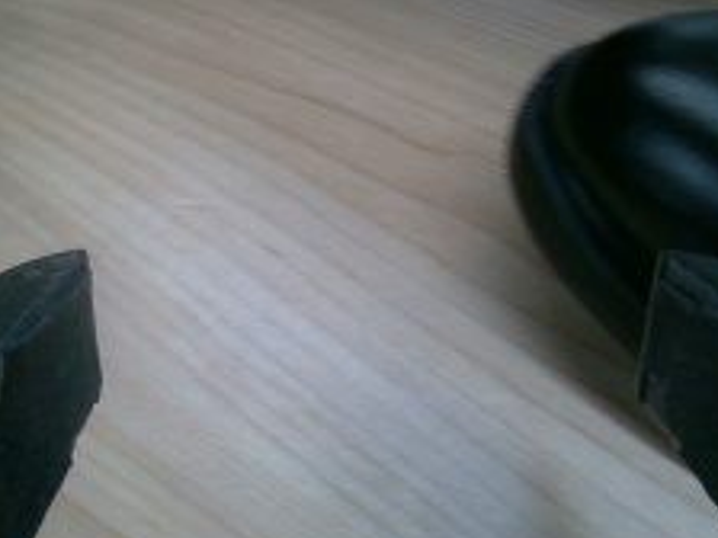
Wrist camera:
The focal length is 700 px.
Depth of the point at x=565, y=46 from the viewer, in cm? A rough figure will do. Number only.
20
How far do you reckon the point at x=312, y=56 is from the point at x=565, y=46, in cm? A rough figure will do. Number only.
7
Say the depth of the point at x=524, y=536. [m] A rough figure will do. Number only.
0.13
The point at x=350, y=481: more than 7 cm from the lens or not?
Yes.
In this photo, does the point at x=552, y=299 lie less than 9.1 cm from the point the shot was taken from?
No.
